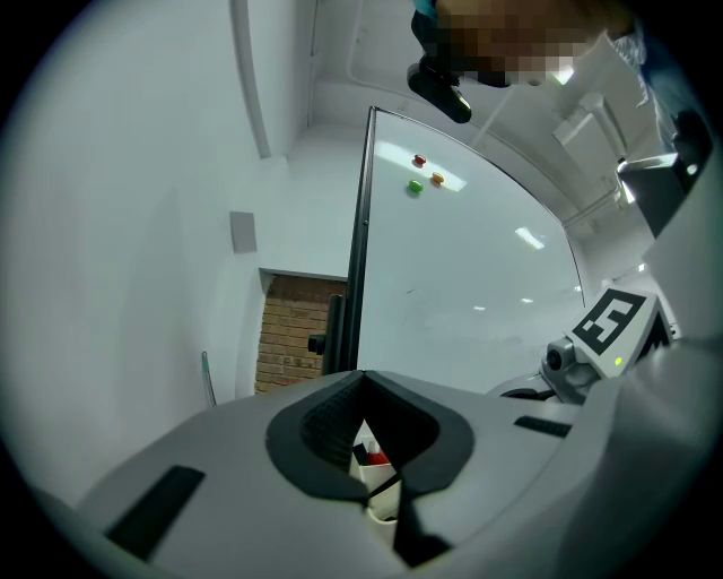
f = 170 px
Roughly how far is point <452, 198> from point <254, 240> in the actual scene? In mm, please. Number only.
893
Roughly how far is point <277, 407> from point <426, 360> in the actual scene? In mm, please. Number only.
196
Roughly how far is point <495, 377> from point <438, 209> in the actual scene? In mm, please. Number only.
310
Is the camera more than 500 mm away from point <438, 209>? Answer yes or no.
no
What's the depth of point <254, 240> in this frame? In mm, please. Number only.
789
How much farther off is point <501, 267> than point <495, 377>? In mm, please. Number only.
61
which is nearer, point <452, 198> or point <426, 360>
point <426, 360>
please estimate depth for point <277, 407>
In mm, please. Number only.
56
